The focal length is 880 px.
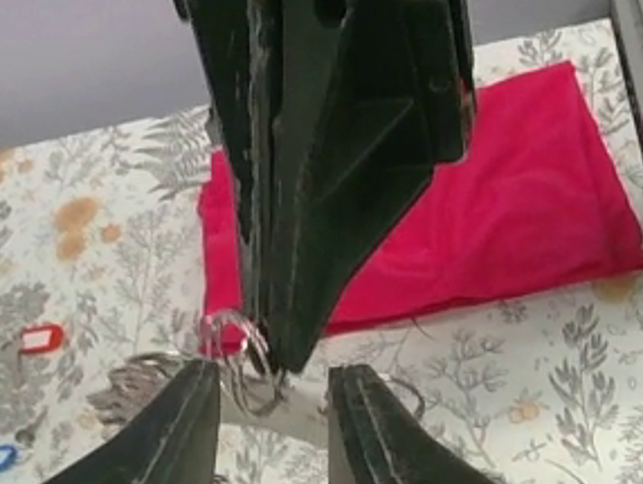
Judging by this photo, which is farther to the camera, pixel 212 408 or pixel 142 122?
pixel 142 122

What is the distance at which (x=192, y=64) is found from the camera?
0.870 meters

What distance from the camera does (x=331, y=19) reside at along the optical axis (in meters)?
0.195

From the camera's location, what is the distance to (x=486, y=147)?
662 millimetres

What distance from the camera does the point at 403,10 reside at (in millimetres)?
214

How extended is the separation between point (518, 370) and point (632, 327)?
0.244ft

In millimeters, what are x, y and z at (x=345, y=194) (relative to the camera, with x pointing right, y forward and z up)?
(6, 217, 12)

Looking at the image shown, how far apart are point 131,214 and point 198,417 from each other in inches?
26.12

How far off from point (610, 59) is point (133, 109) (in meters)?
0.472

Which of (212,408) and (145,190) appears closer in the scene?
(212,408)

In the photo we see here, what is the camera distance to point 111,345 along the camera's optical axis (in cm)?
66.8

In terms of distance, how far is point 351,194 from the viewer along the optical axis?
0.221m

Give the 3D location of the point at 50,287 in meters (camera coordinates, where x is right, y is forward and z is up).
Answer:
(-0.231, 0.735, -0.038)

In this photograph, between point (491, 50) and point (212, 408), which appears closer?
point (212, 408)

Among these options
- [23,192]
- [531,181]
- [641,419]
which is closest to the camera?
[641,419]

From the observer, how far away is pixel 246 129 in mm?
200

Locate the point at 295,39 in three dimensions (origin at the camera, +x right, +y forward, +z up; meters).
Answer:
(-0.006, 0.193, 0.044)

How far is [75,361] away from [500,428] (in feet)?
1.086

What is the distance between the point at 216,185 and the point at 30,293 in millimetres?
187

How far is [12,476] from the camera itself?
612mm

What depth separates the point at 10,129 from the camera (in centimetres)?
94.5

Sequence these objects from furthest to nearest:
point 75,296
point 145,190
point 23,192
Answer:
point 23,192, point 145,190, point 75,296
